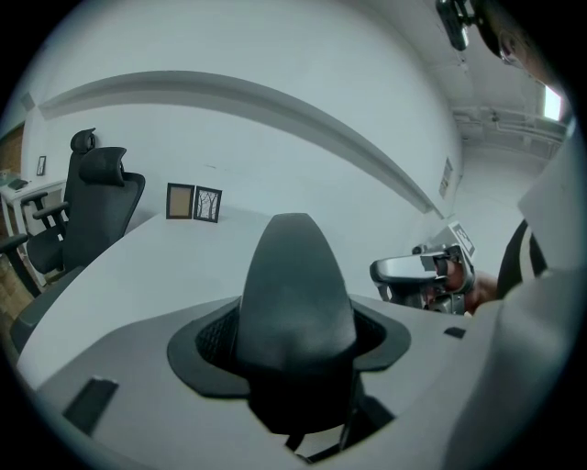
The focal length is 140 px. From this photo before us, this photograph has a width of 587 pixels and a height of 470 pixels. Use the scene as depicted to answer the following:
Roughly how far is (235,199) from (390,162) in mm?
1196

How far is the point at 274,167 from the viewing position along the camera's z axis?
2.678 feet

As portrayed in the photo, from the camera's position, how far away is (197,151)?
2.110ft

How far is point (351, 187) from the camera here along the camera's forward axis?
1.02 m

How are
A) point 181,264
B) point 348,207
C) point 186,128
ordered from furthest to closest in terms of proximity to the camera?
point 348,207 → point 186,128 → point 181,264

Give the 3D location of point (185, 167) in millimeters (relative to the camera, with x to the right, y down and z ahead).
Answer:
(-632, -387, 656)

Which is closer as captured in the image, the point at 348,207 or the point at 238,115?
the point at 238,115

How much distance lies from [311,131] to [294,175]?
31.5 centimetres

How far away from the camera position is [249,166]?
2.531 feet

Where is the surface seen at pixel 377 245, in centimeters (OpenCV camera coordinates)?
(96.4, 14.6, 141.7)

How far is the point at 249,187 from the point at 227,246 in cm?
50.2

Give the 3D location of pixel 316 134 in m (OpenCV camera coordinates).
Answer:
(0.162, -0.648, 0.791)

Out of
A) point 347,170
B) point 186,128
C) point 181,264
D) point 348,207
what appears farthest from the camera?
point 348,207

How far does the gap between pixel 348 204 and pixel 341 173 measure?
25.8 centimetres

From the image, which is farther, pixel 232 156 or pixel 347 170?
pixel 347 170

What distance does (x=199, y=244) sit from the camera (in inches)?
15.64

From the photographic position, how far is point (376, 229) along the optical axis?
1.30 metres

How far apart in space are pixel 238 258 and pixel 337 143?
96.2 centimetres

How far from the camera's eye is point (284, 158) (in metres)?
0.81

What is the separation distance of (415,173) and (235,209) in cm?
159.9

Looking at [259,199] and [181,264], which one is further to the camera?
[259,199]

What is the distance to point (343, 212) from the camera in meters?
1.09

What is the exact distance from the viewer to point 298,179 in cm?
88.8
